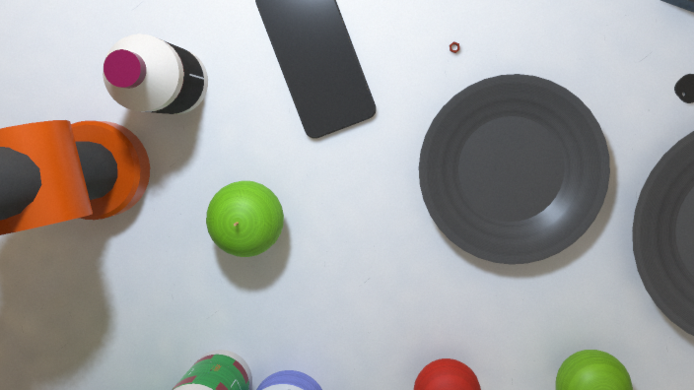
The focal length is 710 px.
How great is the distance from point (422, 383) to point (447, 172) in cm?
20.2

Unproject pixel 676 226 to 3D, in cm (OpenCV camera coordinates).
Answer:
(32.3, 3.1, 67.9)

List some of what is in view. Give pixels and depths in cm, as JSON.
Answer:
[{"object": "phone", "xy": [315, 53], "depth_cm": 68.4}, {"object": "plate", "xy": [514, 168], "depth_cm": 68.5}, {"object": "bottle", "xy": [154, 76], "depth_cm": 59.0}]

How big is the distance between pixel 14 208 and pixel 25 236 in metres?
0.213

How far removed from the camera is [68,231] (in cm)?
72.5

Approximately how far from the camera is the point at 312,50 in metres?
0.684

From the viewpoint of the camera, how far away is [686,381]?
69.5 cm

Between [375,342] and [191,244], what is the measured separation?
208 millimetres

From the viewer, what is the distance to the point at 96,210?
26.97 inches

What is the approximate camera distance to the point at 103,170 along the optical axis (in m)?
0.647

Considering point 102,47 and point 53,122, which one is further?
point 102,47

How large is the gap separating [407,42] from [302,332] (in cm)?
30.7

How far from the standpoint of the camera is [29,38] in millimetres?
711

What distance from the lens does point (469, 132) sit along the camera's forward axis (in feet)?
2.243

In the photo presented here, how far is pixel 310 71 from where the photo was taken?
686 millimetres

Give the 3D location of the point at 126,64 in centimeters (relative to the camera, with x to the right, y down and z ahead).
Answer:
(-17.4, -10.4, 56.9)
